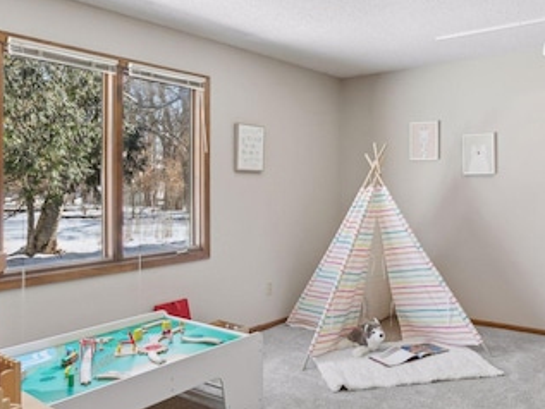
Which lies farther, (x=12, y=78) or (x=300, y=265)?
(x=300, y=265)

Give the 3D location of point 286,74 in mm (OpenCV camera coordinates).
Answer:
(139, -1171, 4777)

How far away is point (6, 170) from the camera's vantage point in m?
3.19

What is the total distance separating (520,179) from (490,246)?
0.64m

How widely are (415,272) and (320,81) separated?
218cm

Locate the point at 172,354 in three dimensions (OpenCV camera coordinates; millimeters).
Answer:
(-481, 746, 2769)

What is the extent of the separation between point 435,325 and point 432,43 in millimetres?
2178

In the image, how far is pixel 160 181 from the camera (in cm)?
398

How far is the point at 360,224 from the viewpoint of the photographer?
13.1 ft

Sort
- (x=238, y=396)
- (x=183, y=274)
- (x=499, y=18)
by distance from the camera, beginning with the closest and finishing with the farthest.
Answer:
(x=238, y=396)
(x=499, y=18)
(x=183, y=274)

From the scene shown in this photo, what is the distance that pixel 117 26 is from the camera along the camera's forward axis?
3.62 metres

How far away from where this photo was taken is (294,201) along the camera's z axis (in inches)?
194

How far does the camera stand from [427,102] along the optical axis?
15.8ft

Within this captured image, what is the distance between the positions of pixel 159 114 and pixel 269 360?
192 centimetres

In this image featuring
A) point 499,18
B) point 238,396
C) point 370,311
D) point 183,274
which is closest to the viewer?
point 238,396

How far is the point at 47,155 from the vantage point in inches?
133

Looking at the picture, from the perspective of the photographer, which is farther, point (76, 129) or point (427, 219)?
point (427, 219)

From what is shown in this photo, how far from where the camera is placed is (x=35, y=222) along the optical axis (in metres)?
3.38

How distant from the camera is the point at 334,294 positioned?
3833 millimetres

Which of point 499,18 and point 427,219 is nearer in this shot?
point 499,18

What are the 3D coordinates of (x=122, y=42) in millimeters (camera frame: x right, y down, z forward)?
(-969, -1080, 3651)

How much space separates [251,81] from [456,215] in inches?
85.2

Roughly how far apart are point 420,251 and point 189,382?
6.73 feet
